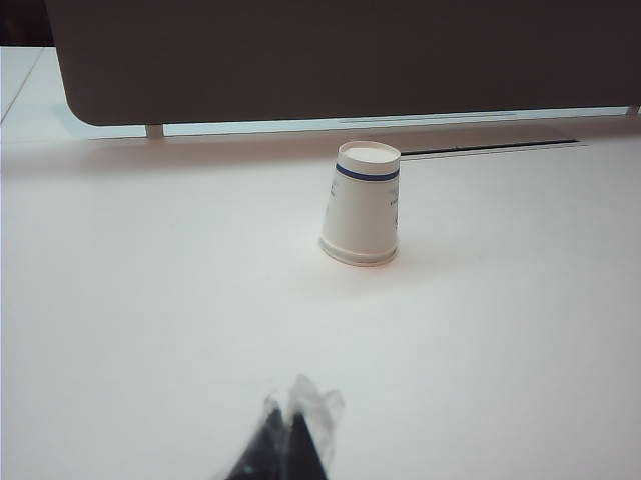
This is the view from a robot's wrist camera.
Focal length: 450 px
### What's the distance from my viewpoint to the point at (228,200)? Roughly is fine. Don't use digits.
Fifty centimetres

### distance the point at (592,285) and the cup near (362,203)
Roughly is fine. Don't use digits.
Twenty-two centimetres

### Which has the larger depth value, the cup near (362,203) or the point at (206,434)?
The cup near (362,203)

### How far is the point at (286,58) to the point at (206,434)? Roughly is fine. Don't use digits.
Fifty-four centimetres

